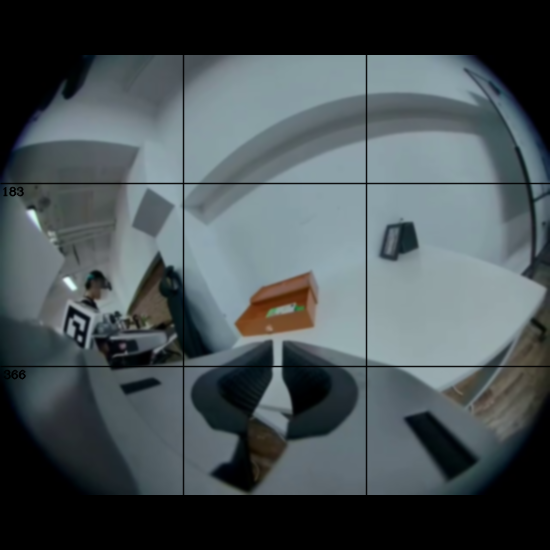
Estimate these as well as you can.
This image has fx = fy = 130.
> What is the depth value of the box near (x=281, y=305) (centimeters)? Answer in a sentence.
The estimated depth of the box near (x=281, y=305) from the camera is 50.9 cm.
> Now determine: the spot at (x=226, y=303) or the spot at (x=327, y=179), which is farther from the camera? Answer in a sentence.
Between the spot at (x=226, y=303) and the spot at (x=327, y=179), the object deeper in the scene is the spot at (x=226, y=303).
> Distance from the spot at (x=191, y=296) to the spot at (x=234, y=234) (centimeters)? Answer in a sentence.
Going straight from the spot at (x=234, y=234) to the spot at (x=191, y=296) covers 58.1 cm.
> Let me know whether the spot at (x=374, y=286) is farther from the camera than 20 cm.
yes
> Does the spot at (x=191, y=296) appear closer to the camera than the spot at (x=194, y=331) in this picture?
no
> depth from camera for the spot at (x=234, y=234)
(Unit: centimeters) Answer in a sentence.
Measured from the camera, the spot at (x=234, y=234) is 84.9 cm away.
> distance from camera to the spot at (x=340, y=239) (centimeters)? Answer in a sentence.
In camera coordinates, the spot at (x=340, y=239) has a depth of 65.0 cm.
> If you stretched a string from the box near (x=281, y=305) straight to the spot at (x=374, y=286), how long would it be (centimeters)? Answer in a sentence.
Going straight from the box near (x=281, y=305) to the spot at (x=374, y=286) covers 34.8 cm.
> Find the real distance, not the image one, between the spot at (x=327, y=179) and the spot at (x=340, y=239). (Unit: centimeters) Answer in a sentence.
The segment joining the spot at (x=327, y=179) and the spot at (x=340, y=239) has a length of 34.0 cm.
